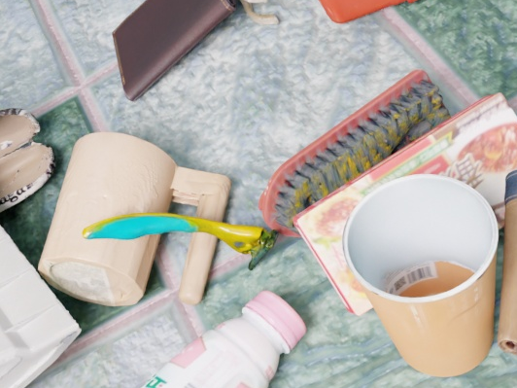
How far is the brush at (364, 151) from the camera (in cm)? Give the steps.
Edges: (263, 219), (436, 85)
Actual span across the view ≈ 15.2 cm
Span in the image = √((436 − 263)² + (219 − 85)²) = 219 px
Focal length ≈ 890 px
Depth = focal length × actual span ÷ span in the image = 890 × 15.2 ÷ 219 = 61.8 cm
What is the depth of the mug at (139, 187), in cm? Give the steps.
Edges: (152, 143), (103, 306)
Actual span across the view ≈ 12.5 cm
Span in the image = √((152 − 103)² + (306 − 143)²) = 170 px
Depth = focal length × actual span ÷ span in the image = 890 × 12.5 ÷ 170 = 65.4 cm
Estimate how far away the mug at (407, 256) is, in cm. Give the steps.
Edges: (424, 174), (426, 374)
Actual span across the view ≈ 11.5 cm
Span in the image = √((426 − 424)² + (374 − 174)²) = 200 px
Depth = focal length × actual span ÷ span in the image = 890 × 11.5 ÷ 200 = 51.2 cm
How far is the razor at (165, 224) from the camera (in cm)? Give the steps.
Edges: (97, 222), (266, 253)
Actual span across the view ≈ 11.8 cm
Span in the image = √((266 − 97)² + (253 − 222)²) = 172 px
Depth = focal length × actual span ÷ span in the image = 890 × 11.8 ÷ 172 = 61.1 cm
